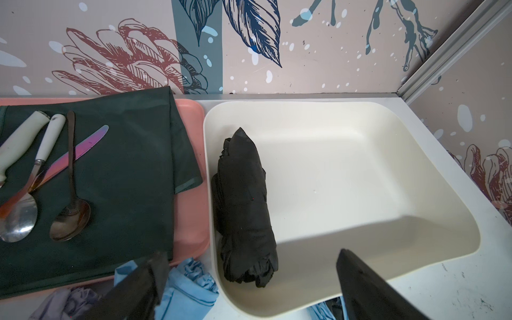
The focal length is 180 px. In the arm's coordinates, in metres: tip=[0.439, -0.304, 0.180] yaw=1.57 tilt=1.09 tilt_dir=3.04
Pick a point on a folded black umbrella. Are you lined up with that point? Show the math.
Folded black umbrella: pixel (243, 204)
Where the gripper would land if lowered vertically: (232, 273)
Gap right in the image ≈ 0.008 m
Gap up in the image ≈ 0.065 m
Image right, in the arm's axes = (cos(yaw), sin(yaw)) = (cos(1.57), sin(1.57)) = (0.001, 1.000)
Image up, in the arm's axes = (-sin(yaw), cos(yaw)) = (-1.000, 0.001)
Move = gap right × image right + gap up × image up = 0.008 × (0.001, 1.000) + 0.065 × (-1.000, 0.001) = (-0.065, 0.008) m
Target = tip + move = (0.439, -0.304) + (-0.065, 0.008) = (0.374, -0.296) m
Distance to move = √((-0.065)² + 0.008²) = 0.065 m
Lined up (within 0.02 m)? 0.065 ≥ 0.02, so no
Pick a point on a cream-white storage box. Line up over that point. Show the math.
Cream-white storage box: pixel (304, 104)
Where the gripper would land if lowered vertically: (232, 273)
Gap right in the image ≈ 0.110 m
Gap up in the image ≈ 0.239 m
Image right, in the arm's axes = (cos(yaw), sin(yaw)) = (cos(1.57), sin(1.57)) = (0.001, 1.000)
Image up, in the arm's axes = (-sin(yaw), cos(yaw)) = (-1.000, 0.001)
Move = gap right × image right + gap up × image up = 0.110 × (0.001, 1.000) + 0.239 × (-1.000, 0.001) = (-0.239, 0.110) m
Target = tip + move = (0.439, -0.304) + (-0.239, 0.110) = (0.200, -0.194) m
Distance to move = √((-0.239)² + 0.110²) = 0.263 m
Lined up to begin with (within 0.02 m)? 0.263 ≥ 0.02, so no
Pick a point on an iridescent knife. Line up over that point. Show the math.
Iridescent knife: pixel (83, 147)
Where the gripper would land if lowered vertically: (232, 273)
Gap right in the image ≈ -0.232 m
Gap up in the image ≈ 0.154 m
Image right, in the arm's axes = (cos(yaw), sin(yaw)) = (cos(1.57), sin(1.57)) = (0.001, 1.000)
Image up, in the arm's axes = (-sin(yaw), cos(yaw)) = (-1.000, 0.001)
Move = gap right × image right + gap up × image up = -0.232 × (0.001, 1.000) + 0.154 × (-1.000, 0.001) = (-0.154, -0.232) m
Target = tip + move = (0.439, -0.304) + (-0.154, -0.232) = (0.285, -0.536) m
Distance to move = √((-0.154)² + (-0.232)²) = 0.278 m
Lined up to begin with (within 0.02 m)? 0.278 ≥ 0.02, so no
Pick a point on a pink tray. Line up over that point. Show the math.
Pink tray: pixel (191, 111)
Where the gripper would land if lowered vertically: (232, 273)
Gap right in the image ≈ -0.094 m
Gap up in the image ≈ 0.260 m
Image right, in the arm's axes = (cos(yaw), sin(yaw)) = (cos(1.57), sin(1.57)) = (0.001, 1.000)
Image up, in the arm's axes = (-sin(yaw), cos(yaw)) = (-1.000, 0.001)
Move = gap right × image right + gap up × image up = -0.094 × (0.001, 1.000) + 0.260 × (-1.000, 0.001) = (-0.260, -0.094) m
Target = tip + move = (0.439, -0.304) + (-0.260, -0.094) = (0.179, -0.398) m
Distance to move = √((-0.260)² + (-0.094)²) = 0.276 m
Lined up to begin with (within 0.02 m)? 0.276 ≥ 0.02, so no
